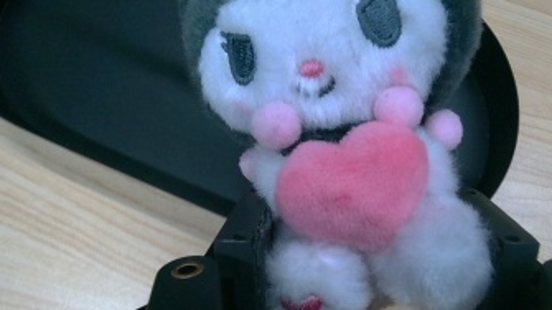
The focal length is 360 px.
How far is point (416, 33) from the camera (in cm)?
7.3
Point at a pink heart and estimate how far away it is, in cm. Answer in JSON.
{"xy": [351, 183], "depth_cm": 7.0}
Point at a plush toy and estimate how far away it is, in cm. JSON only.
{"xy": [330, 75], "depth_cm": 7.6}
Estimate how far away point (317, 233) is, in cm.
7.4
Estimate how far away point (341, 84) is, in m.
0.076
